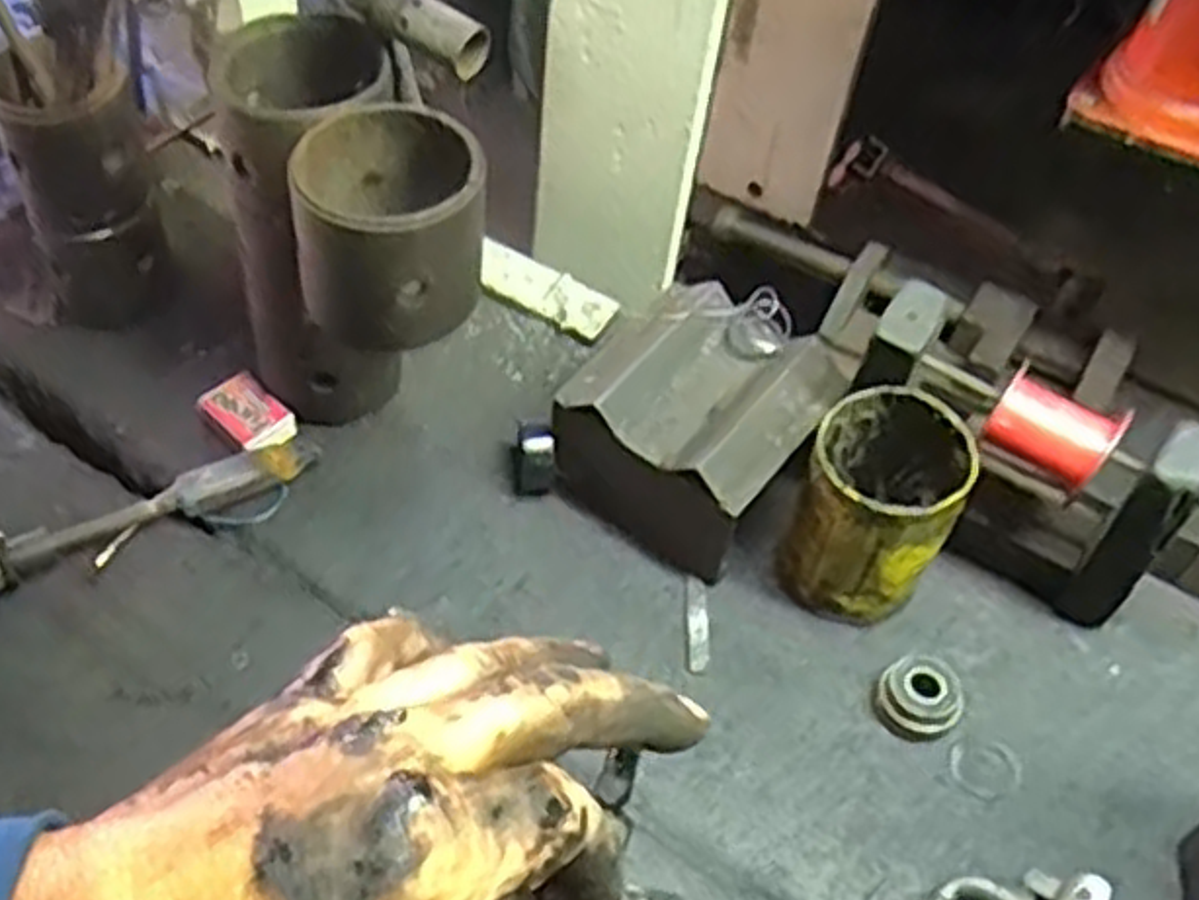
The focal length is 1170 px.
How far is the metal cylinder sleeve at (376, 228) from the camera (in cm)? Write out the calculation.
Opposite edges: (387, 102), (387, 351)
Physical size ≈ 12.0 cm
Size in pixels = 351 − 102 = 249 px
Depth = focal length × physical size / size in pixels = 1170 × 12.0 / 249 = 56.4 cm
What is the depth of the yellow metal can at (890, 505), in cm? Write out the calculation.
Opposite edges: (917, 389), (843, 622)
Physical size ≈ 12.8 cm
Size in pixels = √((917 − 843)² + (622 − 389)²) = 244 px
Depth = focal length × physical size / size in pixels = 1170 × 12.8 / 244 = 61.4 cm
